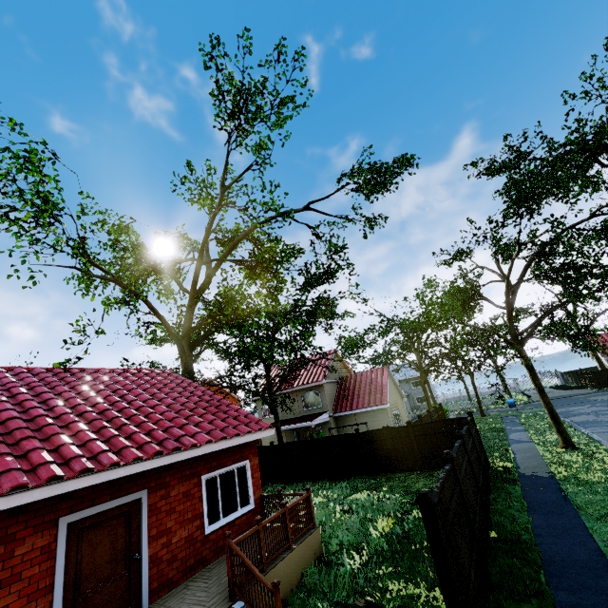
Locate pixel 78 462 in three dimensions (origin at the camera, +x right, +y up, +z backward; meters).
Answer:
(-4.40, -3.08, -5.92)

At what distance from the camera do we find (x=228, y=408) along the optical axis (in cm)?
1148

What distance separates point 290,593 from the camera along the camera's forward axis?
7.34m

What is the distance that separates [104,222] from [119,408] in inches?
652

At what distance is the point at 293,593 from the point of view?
24.3 ft

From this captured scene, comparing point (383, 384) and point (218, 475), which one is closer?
point (218, 475)

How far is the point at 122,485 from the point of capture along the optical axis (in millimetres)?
6820

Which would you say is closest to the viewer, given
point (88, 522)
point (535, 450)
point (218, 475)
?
point (88, 522)

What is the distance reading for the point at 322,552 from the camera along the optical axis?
8.83m

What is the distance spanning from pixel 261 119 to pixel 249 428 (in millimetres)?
16775

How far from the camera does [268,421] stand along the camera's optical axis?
30.6 meters

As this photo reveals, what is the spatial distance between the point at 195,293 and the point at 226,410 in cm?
1321

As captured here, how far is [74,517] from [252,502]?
5234 millimetres

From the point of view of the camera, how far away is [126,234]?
21.1 metres

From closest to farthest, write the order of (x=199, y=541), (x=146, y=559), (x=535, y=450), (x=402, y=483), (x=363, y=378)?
1. (x=146, y=559)
2. (x=199, y=541)
3. (x=402, y=483)
4. (x=535, y=450)
5. (x=363, y=378)

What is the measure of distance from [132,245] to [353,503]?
1909 centimetres

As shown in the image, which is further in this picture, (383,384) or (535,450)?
(383,384)

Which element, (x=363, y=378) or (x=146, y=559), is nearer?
(x=146, y=559)

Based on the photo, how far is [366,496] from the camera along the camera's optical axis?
13141mm

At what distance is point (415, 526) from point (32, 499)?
9.98 m

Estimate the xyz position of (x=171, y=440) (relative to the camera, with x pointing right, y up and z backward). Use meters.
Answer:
(-3.39, -3.49, -7.78)

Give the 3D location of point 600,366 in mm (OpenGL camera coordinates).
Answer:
(40009, -8386, -40969)

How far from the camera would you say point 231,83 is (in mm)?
15734
